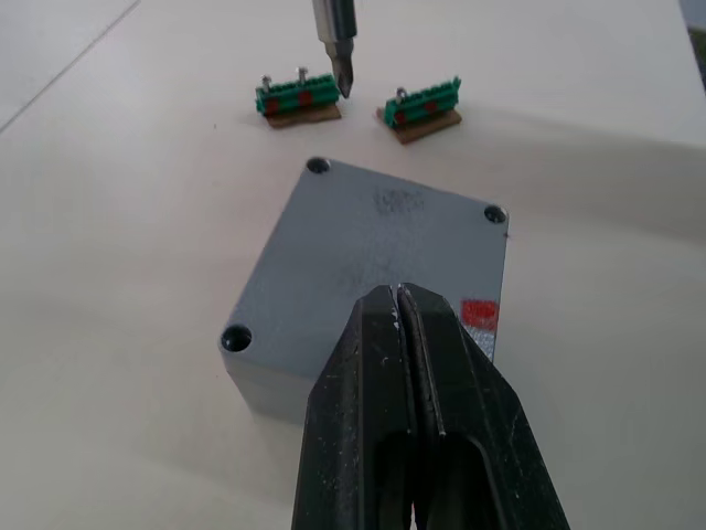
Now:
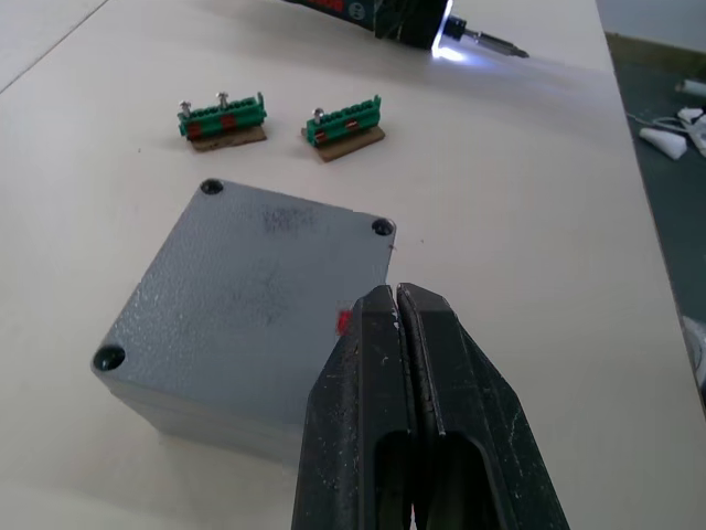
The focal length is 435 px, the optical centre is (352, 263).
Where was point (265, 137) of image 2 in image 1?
[340, 116]
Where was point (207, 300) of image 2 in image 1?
[328, 283]
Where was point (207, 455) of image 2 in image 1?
[304, 437]
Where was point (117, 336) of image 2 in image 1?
[242, 316]
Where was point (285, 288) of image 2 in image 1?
[404, 274]
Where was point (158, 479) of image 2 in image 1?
[257, 458]
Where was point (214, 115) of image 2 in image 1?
[292, 91]
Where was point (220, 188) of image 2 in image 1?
[325, 167]
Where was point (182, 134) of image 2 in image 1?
[258, 109]
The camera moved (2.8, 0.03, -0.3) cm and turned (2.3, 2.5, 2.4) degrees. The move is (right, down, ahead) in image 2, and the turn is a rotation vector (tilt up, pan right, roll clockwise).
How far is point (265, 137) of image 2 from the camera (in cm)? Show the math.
Same point in image 1: (340, 116)
Lens distortion: small
With the camera's turn undone = (340, 116) rotated by (-2.3, -2.5, -2.4) degrees = (316, 136)
Disparity in x = 316 - 265 = 51 px
Pixels from centre = 316 - 352 = -36 px
Depth = (focal length × move right - pixels from centre × move ahead) / disparity = (435 × 2.8 - (-36) × (-0.3)) / 51 = (1218 - 10.8) / 51 = 1207.2 / 51 = 23.7 cm
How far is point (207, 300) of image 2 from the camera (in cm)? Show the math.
Same point in image 1: (328, 283)
Lens distortion: small
With the camera's turn undone = (328, 283) rotated by (-2.3, -2.5, -2.4) degrees = (310, 302)
Disparity in x = 310 - 207 = 103 px
Pixels from centre = 310 - 352 = -42 px
Depth = (focal length × move right - pixels from centre × move ahead) / disparity = (435 × 2.8 - (-42) × (-0.3)) / 103 = (1218 - 12.6) / 103 = 1205.4 / 103 = 11.7 cm
